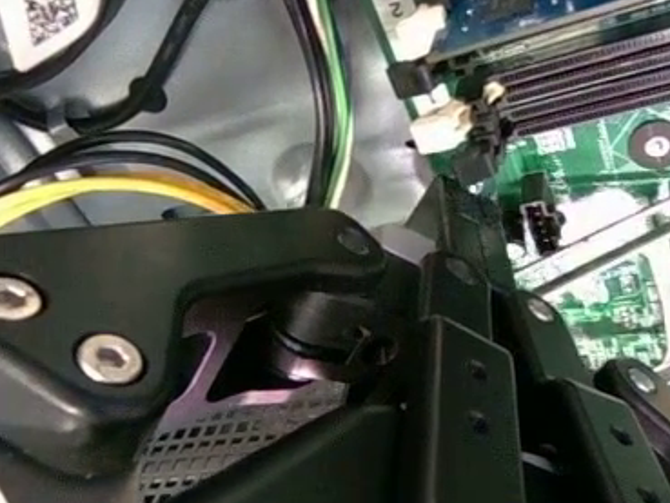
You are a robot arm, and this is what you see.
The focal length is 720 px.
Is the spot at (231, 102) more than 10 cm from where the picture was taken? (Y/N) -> Y
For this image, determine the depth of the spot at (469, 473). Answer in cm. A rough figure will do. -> About 7 cm
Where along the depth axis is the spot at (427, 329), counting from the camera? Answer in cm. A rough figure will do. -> About 10 cm
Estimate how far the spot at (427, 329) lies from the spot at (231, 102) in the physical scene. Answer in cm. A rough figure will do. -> About 10 cm
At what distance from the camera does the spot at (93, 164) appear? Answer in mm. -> About 121 mm
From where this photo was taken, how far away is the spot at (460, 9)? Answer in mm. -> About 125 mm
